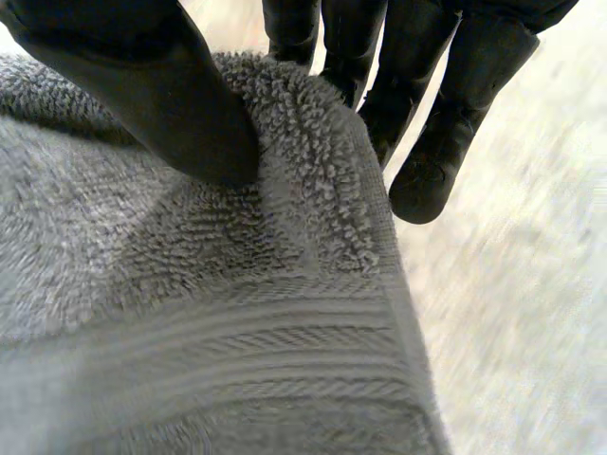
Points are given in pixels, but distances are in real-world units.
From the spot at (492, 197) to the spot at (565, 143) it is 13.5 centimetres.
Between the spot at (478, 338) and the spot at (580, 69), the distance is 44.9 centimetres.
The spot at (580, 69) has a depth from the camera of 58.0 centimetres.
